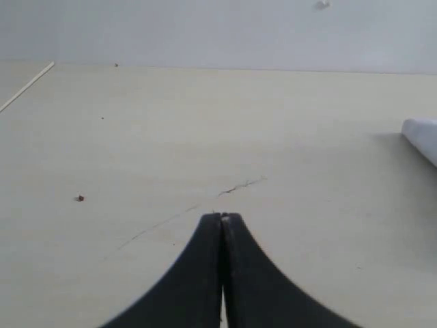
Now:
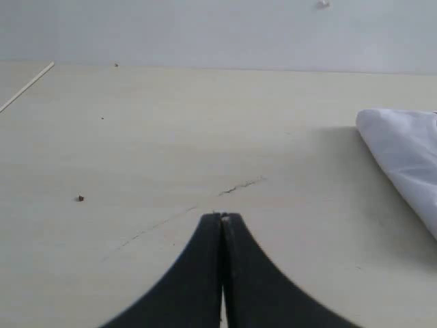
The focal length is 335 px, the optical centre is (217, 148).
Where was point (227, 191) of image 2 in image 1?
[227, 191]
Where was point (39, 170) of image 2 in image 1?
[39, 170]
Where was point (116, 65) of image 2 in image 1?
[116, 65]
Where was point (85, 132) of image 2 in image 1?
[85, 132]
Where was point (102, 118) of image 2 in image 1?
[102, 118]
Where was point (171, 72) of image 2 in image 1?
[170, 72]
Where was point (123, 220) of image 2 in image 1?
[123, 220]
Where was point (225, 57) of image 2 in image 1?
[225, 56]
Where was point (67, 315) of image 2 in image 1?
[66, 316]
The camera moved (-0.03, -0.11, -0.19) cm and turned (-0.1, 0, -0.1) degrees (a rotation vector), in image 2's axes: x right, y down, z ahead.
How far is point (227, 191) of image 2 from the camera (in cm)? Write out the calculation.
Match in image 1: (227, 191)
Lens distortion: small
Corrected for the turn = (227, 191) rotated by (0.1, 0, 0.1) degrees = (227, 190)
Shift in y = 190 − 191 = -1 px, too small to triangulate
Depth by eye ≈ 38.5 cm
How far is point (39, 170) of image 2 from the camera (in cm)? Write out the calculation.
Match in image 1: (39, 170)
Lens distortion: small
Corrected for the turn = (39, 170) rotated by (0.1, 0, 0.1) degrees = (39, 169)
Shift in y = 169 − 170 = -1 px, too small to triangulate
Depth by eye ≈ 41.2 cm
